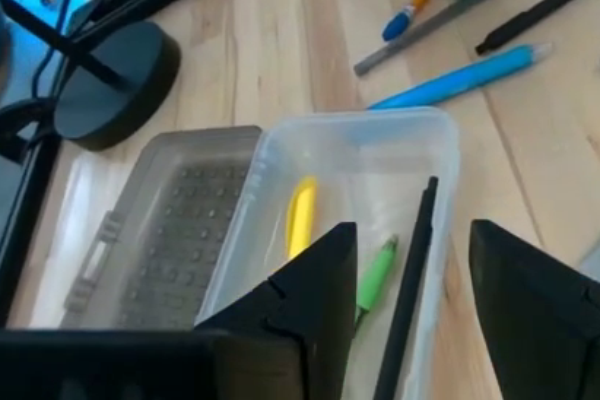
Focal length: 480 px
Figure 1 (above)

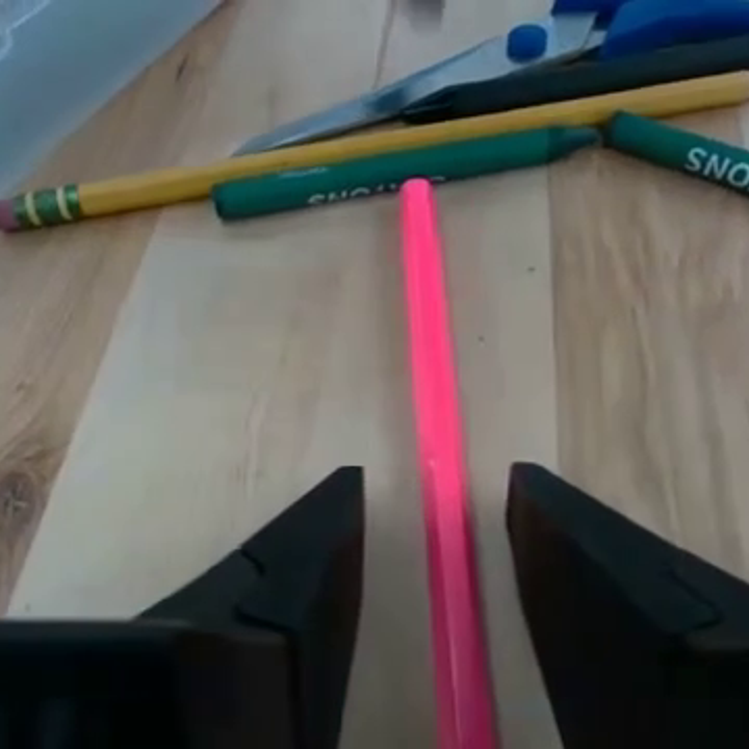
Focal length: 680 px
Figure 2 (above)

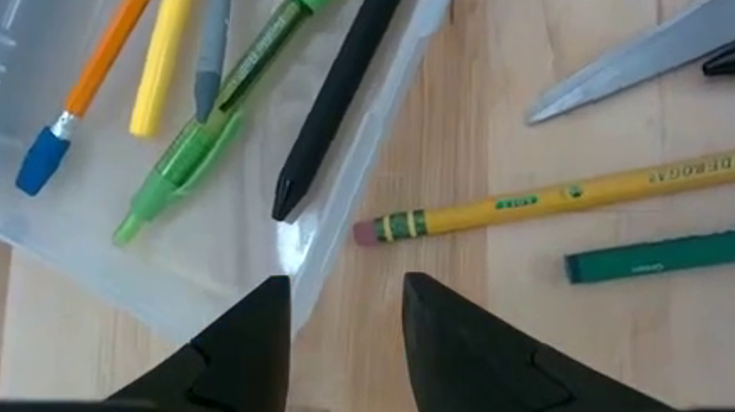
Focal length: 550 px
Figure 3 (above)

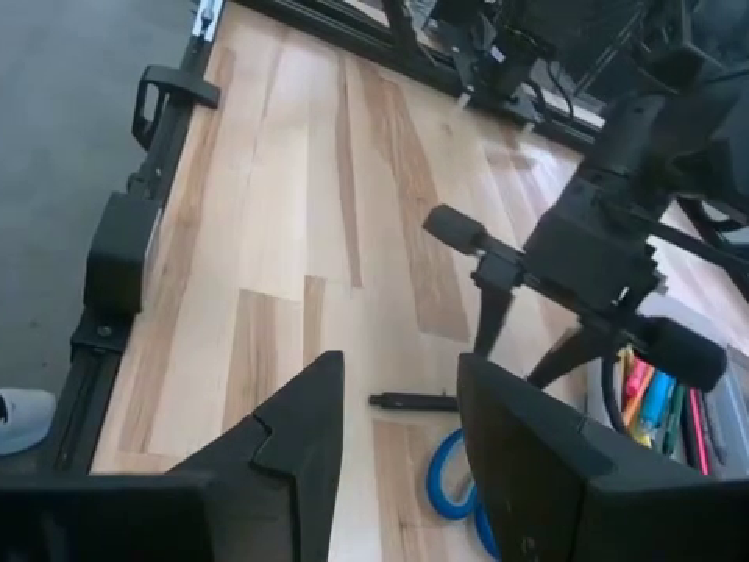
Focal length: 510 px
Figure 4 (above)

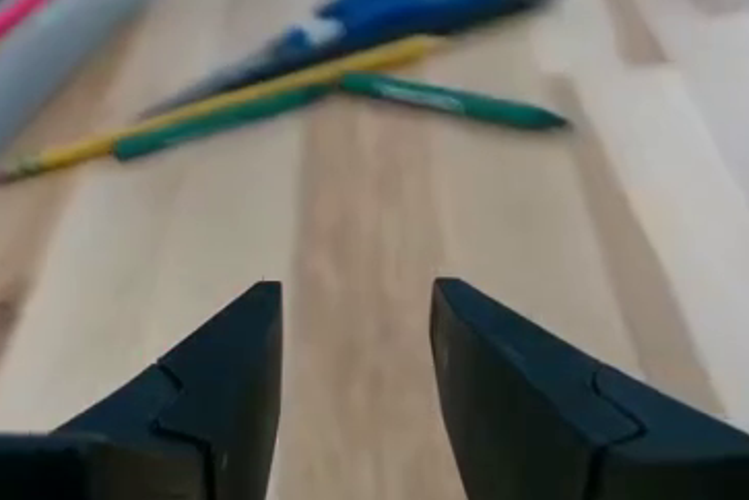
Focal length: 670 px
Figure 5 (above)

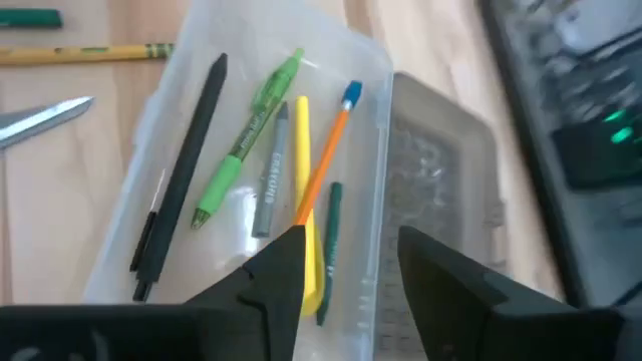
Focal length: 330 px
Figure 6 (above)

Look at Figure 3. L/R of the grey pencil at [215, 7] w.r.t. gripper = left
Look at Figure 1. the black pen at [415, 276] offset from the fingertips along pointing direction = 12.2 centimeters
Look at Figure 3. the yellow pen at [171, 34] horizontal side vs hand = left
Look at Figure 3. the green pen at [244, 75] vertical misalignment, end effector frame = 3.5 centimeters up
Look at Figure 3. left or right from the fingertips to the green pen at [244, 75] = left
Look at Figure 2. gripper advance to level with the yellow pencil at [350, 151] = 6.7 centimeters
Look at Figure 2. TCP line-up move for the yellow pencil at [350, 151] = 1.7 centimeters left; 5.2 centimeters up
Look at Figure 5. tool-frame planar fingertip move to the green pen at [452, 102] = 4.4 centimeters right; 0.5 centimeters up
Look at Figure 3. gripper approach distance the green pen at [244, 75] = 7.9 centimeters
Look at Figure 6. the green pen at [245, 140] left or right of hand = left
